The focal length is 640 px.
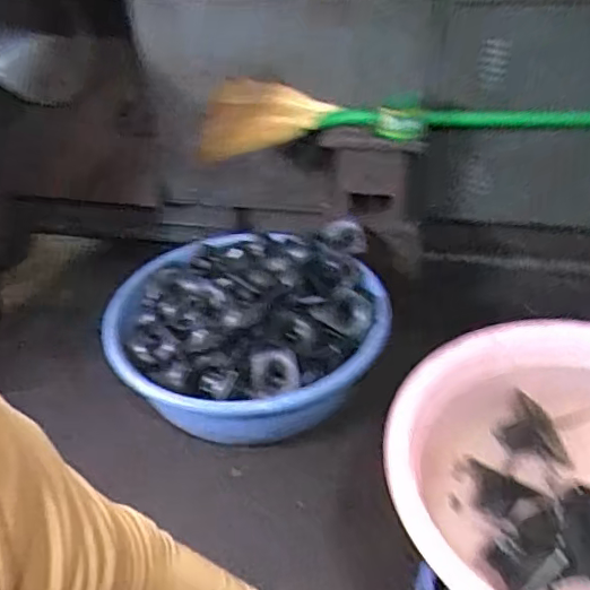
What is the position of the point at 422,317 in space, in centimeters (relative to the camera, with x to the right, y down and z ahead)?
(36.8, 6.4, 186.0)

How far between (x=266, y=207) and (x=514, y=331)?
3.910ft

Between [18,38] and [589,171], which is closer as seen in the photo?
[589,171]

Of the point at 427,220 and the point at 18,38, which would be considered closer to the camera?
the point at 427,220

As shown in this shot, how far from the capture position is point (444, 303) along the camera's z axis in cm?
183.7

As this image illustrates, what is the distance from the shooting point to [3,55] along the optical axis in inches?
77.51

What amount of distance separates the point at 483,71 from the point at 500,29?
0.373 ft

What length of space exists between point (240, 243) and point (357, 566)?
813 mm

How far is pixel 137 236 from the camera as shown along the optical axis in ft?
7.057

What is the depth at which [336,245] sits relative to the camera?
168.8 cm

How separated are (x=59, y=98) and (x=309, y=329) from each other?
1.255m

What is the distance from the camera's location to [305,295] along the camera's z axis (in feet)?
4.587

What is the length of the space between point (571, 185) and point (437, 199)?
0.327m

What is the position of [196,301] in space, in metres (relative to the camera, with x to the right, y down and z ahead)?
(-0.218, 0.014, 1.395)

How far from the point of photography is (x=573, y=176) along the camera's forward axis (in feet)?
5.312

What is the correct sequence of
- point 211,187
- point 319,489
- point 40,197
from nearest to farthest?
point 319,489, point 211,187, point 40,197

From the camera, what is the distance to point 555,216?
66.44 inches

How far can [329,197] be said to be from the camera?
177.5cm

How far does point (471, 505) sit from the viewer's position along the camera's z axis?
0.735m

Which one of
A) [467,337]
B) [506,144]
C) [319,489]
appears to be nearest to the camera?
[467,337]

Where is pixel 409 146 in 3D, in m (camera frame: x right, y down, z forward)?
(0.281, -0.364, 1.575)

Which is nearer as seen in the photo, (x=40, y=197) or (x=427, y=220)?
(x=427, y=220)

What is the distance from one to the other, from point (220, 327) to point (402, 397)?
2.093ft
